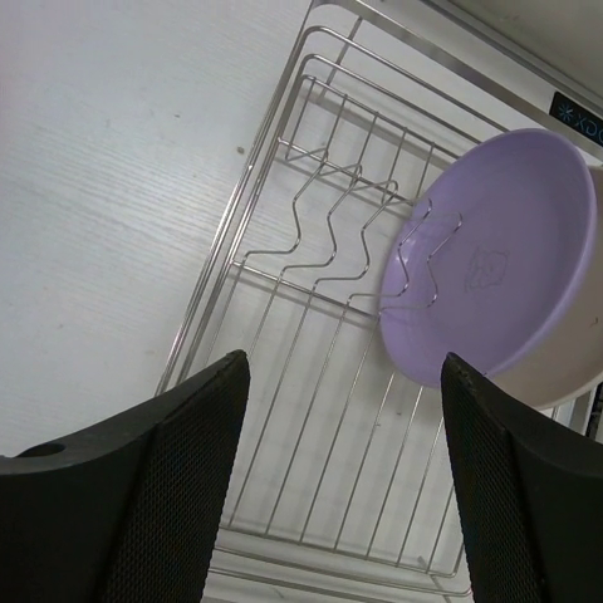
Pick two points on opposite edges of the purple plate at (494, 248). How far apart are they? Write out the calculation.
Actual size ≈ 19.3 cm
Opposite edges: (398, 369), (578, 153)
Apparent size = √((578 - 398)² + (369 - 153)²) = 281 px
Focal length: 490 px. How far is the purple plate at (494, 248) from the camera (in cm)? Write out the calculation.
Depth = focal length × actual size / apparent size = 490 × 19.3 / 281 = 33.7 cm
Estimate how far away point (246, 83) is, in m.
0.415
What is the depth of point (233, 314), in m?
0.404
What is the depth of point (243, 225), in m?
0.409
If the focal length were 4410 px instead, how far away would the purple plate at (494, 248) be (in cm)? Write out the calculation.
Depth = focal length × actual size / apparent size = 4410 × 19.3 / 281 = 302.9 cm
